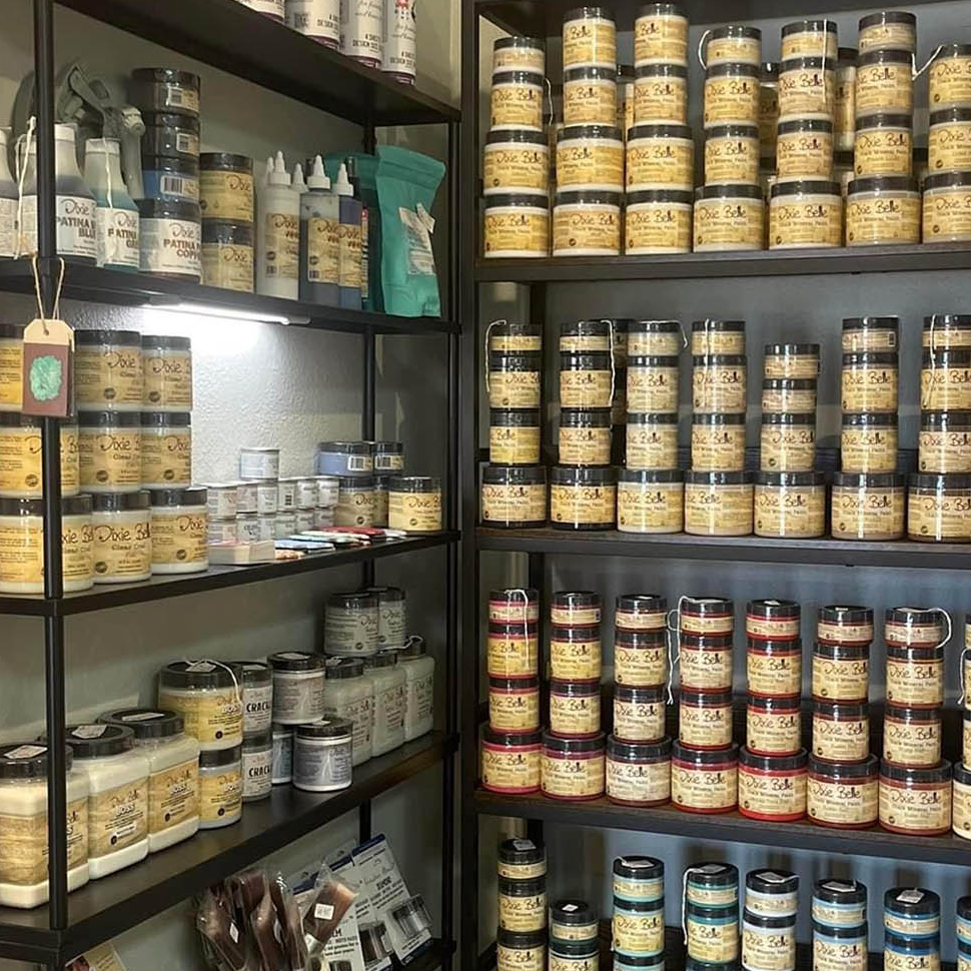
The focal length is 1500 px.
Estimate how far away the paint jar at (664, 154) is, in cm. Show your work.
Edges: (625, 159), (694, 159)
Real span ~ 10.3 cm
Span in pixels = 694 - 625 = 69 px
Depth = focal length * real span / span in pixels = 1500 * 10.3 / 69 = 223.9 cm
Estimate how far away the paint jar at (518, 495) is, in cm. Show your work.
Edges: (479, 495), (548, 495)
Real span ~ 10.8 cm
Span in pixels = 548 - 479 = 69 px
Depth = focal length * real span / span in pixels = 1500 * 10.8 / 69 = 234.8 cm
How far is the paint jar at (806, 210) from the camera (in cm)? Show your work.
Edges: (767, 214), (844, 214)
Real span ~ 11.0 cm
Span in pixels = 844 - 767 = 77 px
Depth = focal length * real span / span in pixels = 1500 * 11.0 / 77 = 214.3 cm
